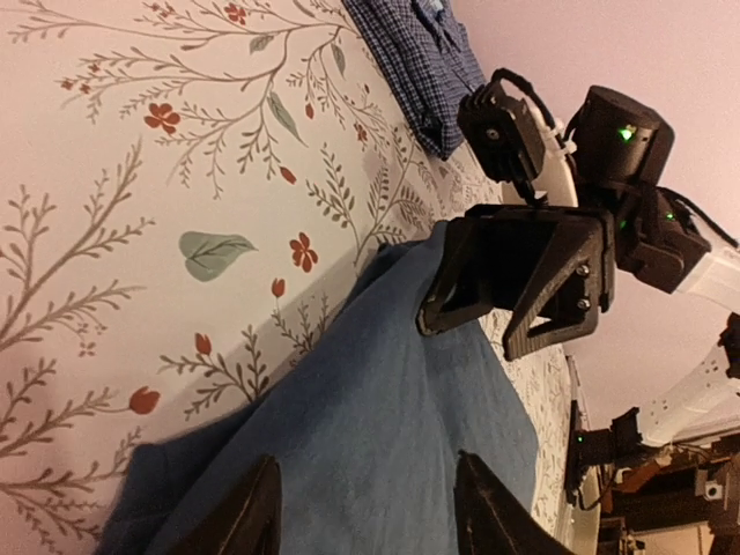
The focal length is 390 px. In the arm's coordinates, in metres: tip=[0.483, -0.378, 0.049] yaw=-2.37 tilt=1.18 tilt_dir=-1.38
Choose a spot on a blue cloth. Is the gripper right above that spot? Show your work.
Blue cloth: at (365, 427)
Going straight down, the gripper lands at: (254, 461)
Error right in the image ~ 0.049 m
Error up in the image ~ 0.015 m
Image right, in the arm's axes = (cos(yaw), sin(yaw)) = (cos(-2.37), sin(-2.37)) = (-0.717, -0.697)
Image up, in the arm's axes = (-sin(yaw), cos(yaw)) = (0.697, -0.717)
Move = error right * image right + error up * image up = 0.049 * (-0.717, -0.697) + 0.015 * (0.697, -0.717) = (-0.025, -0.045) m
Goal = tip + move = (0.483, -0.378) + (-0.025, -0.045) = (0.458, -0.423) m
Length of the move = sqrt((-0.025)**2 + (-0.045)**2) = 0.051 m
Lined up (within 0.02 m)? 0.051 >= 0.02, so no
